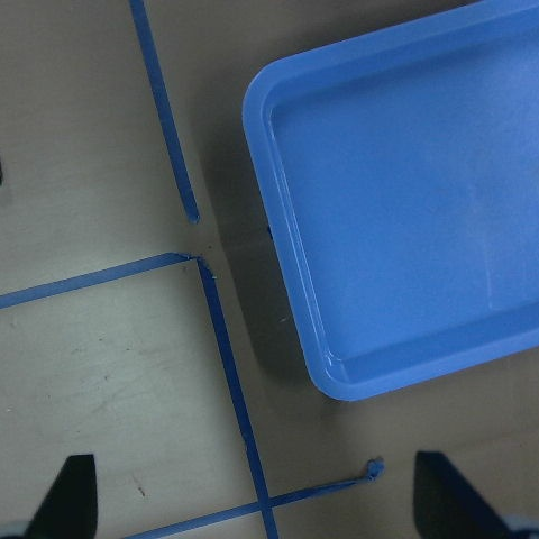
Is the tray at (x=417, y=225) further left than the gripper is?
No
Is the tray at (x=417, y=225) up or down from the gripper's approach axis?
Up
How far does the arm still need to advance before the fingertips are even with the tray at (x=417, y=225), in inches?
10.5 inches
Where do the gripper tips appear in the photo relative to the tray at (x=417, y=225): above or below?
Below
